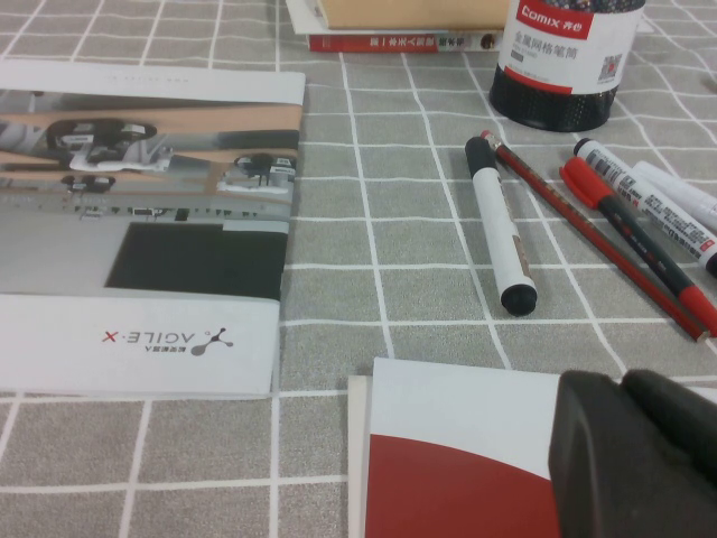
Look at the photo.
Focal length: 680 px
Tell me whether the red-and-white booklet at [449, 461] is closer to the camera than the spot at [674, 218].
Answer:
Yes.
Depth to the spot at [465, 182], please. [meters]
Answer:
Somewhere near 0.397 m.
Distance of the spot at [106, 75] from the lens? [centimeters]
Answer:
47.5 cm or so.
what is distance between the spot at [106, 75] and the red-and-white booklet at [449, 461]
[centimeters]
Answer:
About 37.0 cm apart.
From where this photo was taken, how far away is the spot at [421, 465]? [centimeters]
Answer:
I'd estimate 24.4 cm.
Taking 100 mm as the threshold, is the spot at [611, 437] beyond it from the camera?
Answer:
No.
